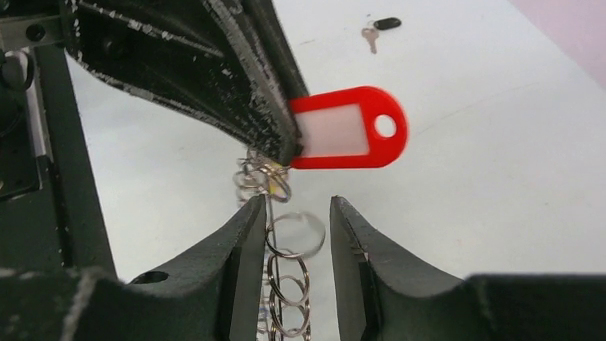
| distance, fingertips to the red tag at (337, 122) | 5 centimetres. |
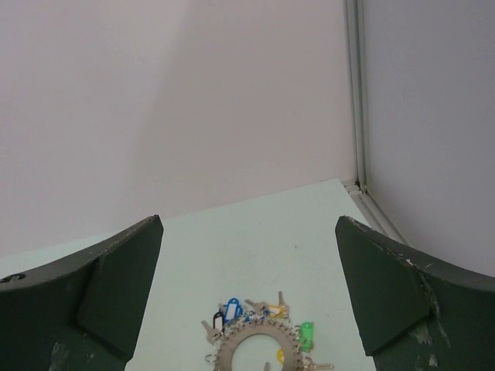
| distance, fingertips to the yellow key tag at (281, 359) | 41 centimetres. |
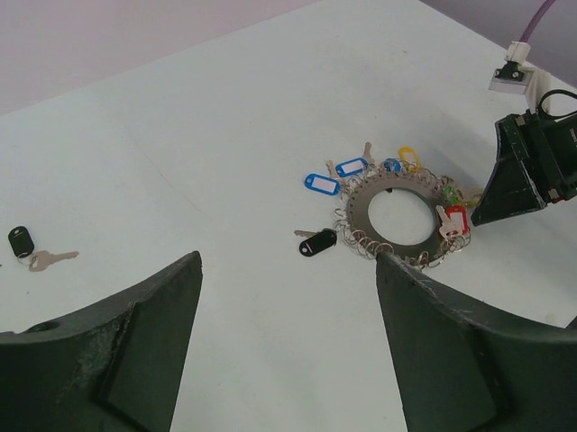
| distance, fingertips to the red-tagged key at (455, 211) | 37 centimetres. |
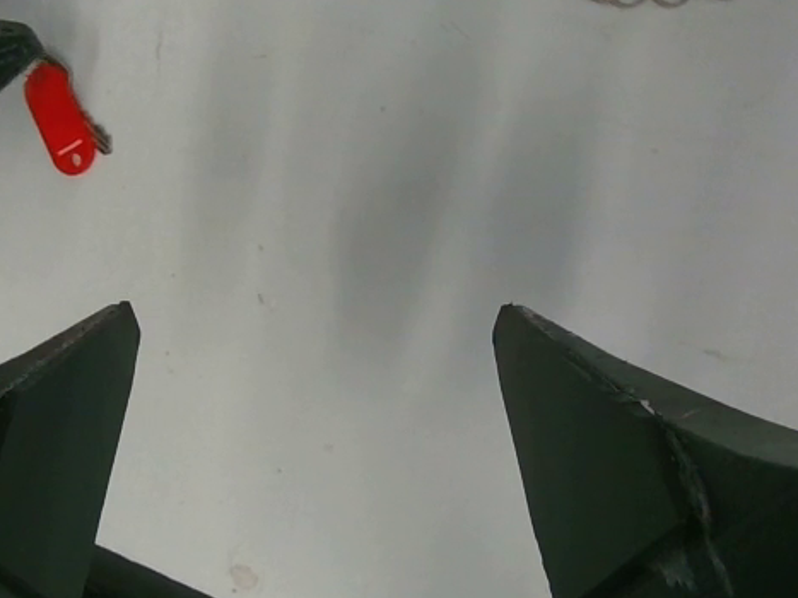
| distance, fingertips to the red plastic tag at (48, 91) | 19 centimetres. |
